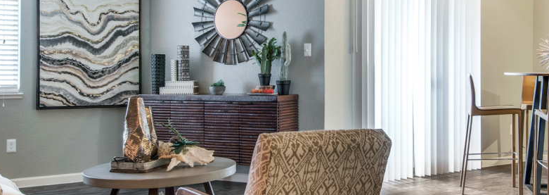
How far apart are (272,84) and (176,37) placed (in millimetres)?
1080

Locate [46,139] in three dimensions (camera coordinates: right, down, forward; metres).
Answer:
(-1.85, 0.33, 5.82)

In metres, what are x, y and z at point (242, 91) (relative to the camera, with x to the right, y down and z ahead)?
(-0.25, -0.06, 5.65)

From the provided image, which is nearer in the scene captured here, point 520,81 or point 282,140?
point 282,140

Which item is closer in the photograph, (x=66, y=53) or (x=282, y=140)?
(x=282, y=140)

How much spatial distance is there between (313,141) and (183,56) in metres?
3.83

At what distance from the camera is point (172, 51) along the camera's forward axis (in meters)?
6.05

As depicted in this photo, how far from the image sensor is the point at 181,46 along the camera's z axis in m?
5.89

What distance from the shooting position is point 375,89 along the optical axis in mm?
5379

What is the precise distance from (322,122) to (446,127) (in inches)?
51.1

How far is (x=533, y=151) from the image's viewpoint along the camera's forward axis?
15.2 ft

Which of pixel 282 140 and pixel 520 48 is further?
pixel 520 48

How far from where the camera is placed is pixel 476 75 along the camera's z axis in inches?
233

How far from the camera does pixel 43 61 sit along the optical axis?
5.74 meters

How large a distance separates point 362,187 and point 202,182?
3.46 ft

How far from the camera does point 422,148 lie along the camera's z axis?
5.71 metres

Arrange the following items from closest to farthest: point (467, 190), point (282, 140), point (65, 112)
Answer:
point (282, 140), point (467, 190), point (65, 112)

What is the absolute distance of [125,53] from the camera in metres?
6.05

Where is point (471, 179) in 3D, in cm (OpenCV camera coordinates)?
(170, 71, 551)

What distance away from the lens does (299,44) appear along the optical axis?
5.35 m

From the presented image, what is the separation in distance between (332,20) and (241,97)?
94 centimetres

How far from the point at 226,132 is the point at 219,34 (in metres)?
0.93

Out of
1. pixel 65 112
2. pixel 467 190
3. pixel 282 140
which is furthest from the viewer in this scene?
pixel 65 112
